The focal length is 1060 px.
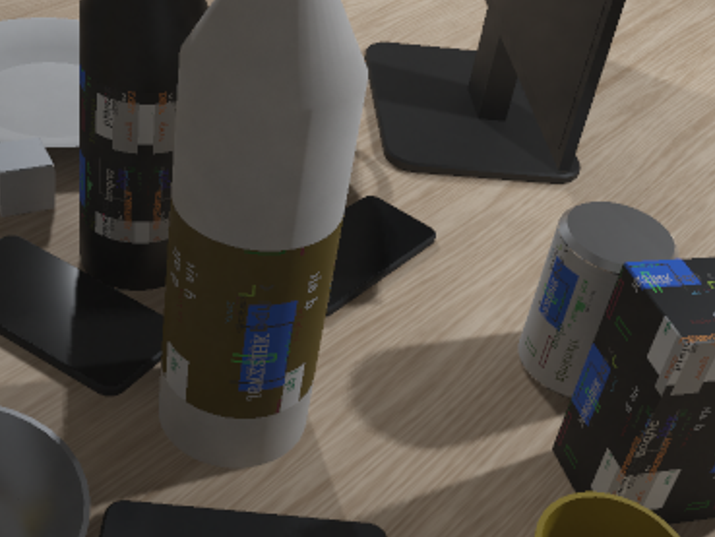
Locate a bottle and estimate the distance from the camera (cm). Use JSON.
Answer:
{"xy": [258, 190], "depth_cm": 48.3}

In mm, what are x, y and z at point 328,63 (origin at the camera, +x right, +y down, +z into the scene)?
(-13, -90, 462)

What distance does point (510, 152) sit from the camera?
901mm

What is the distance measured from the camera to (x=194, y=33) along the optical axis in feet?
1.560

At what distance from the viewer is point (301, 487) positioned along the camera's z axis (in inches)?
23.43

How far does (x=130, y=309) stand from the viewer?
676mm

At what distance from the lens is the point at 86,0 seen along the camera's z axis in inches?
23.59

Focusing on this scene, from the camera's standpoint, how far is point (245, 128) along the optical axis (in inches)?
18.25

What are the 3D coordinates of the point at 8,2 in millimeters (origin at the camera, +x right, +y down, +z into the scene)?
(-333, -253, 999)

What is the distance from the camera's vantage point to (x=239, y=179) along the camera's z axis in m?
0.480

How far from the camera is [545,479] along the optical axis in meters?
0.629
